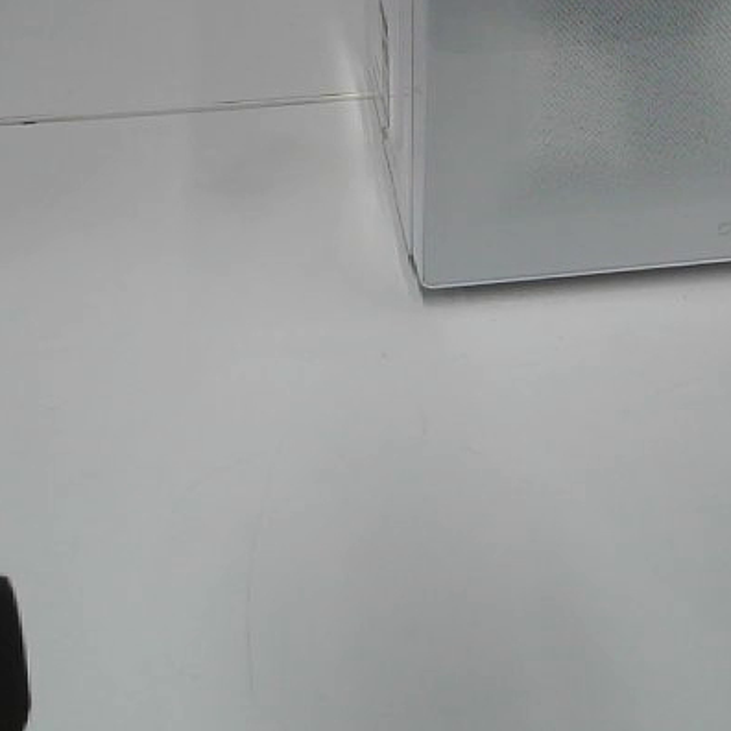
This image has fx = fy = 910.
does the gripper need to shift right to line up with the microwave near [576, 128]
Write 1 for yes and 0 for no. 1
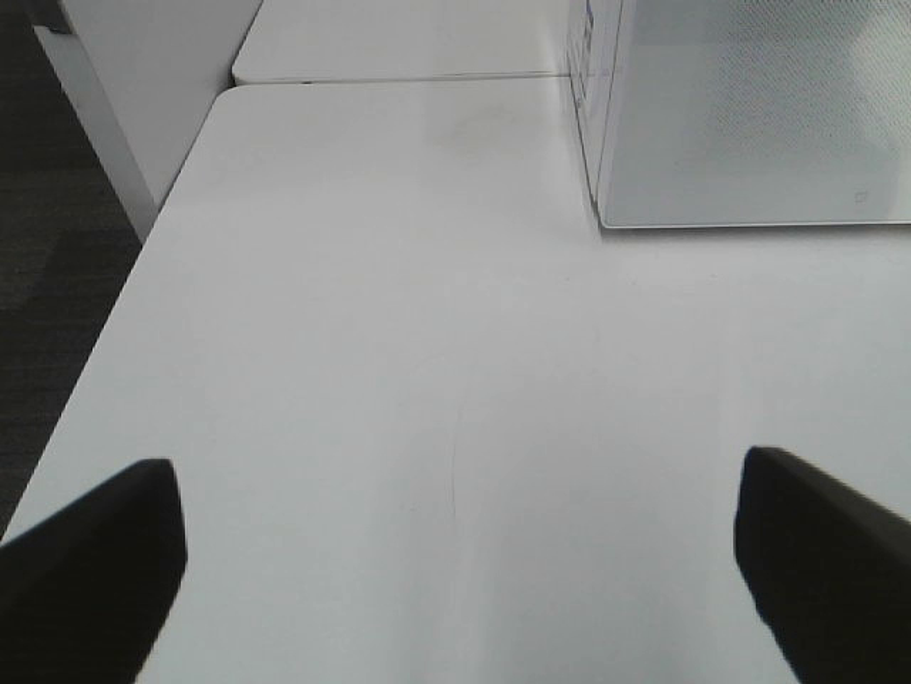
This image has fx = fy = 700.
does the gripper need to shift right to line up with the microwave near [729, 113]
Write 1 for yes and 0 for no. 1
